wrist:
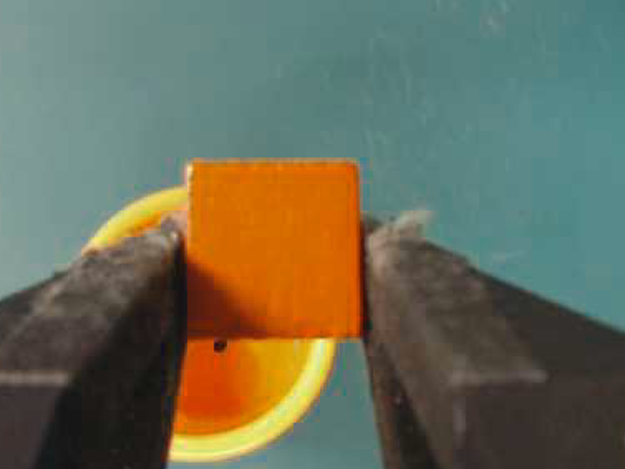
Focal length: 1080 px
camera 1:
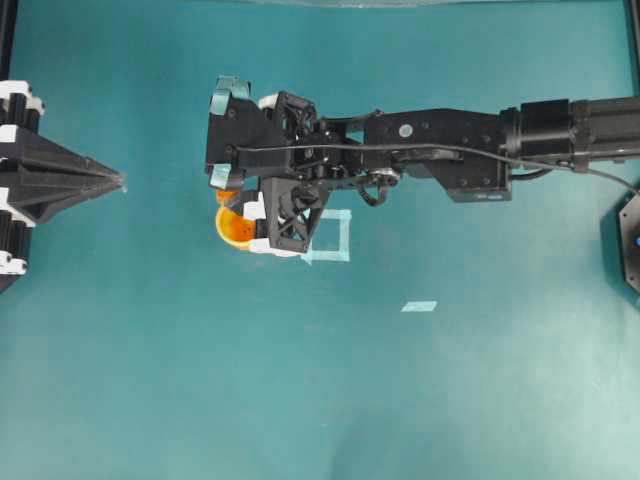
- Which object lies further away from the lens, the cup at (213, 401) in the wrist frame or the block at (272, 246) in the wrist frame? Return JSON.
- {"estimate": "cup"}
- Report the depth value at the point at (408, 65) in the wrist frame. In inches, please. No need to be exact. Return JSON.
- {"estimate_in": 12}
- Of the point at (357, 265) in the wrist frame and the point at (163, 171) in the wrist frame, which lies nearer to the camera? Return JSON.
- {"estimate": "point at (357, 265) in the wrist frame"}
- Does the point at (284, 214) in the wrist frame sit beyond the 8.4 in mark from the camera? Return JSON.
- {"estimate": false}
